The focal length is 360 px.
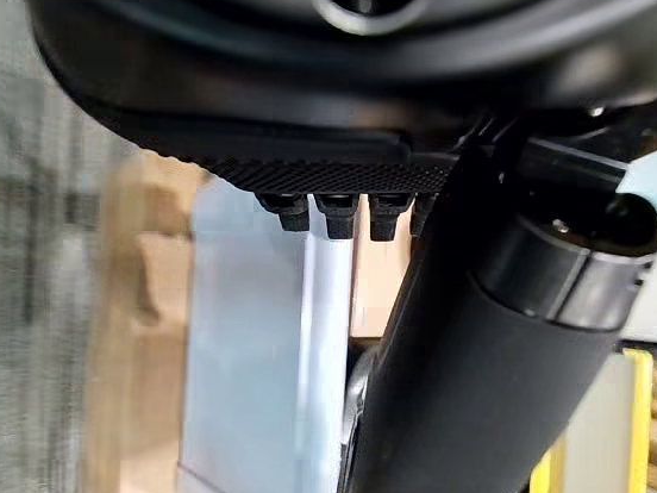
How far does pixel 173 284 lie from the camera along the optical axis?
0.466m

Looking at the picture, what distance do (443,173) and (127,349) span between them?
469 millimetres

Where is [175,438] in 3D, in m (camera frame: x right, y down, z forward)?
(-0.190, 0.241, 0.464)

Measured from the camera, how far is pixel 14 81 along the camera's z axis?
0.501 metres

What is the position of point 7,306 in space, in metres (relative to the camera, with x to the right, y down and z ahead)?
(-0.399, 0.077, 0.492)

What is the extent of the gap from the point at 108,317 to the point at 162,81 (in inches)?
20.52

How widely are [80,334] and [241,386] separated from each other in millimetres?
329

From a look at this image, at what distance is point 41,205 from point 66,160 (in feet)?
0.228

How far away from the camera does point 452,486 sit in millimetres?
66

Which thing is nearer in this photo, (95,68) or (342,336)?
(95,68)

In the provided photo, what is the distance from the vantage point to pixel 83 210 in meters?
0.550

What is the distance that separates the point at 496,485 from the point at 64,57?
100mm

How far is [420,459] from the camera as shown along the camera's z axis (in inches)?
2.57

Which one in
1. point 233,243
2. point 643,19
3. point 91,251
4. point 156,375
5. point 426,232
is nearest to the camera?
point 643,19

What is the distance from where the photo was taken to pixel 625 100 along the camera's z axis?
0.045 metres

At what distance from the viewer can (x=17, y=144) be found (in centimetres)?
50.2

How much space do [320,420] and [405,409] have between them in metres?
0.205

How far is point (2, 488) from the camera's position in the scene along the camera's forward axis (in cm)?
48.0

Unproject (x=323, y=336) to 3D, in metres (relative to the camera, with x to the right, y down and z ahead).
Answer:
(-0.003, 0.064, 0.253)

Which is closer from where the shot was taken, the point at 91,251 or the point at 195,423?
the point at 195,423

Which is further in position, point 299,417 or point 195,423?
point 195,423

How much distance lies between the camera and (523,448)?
0.060 m

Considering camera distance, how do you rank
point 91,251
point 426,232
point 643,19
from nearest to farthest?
point 643,19
point 426,232
point 91,251
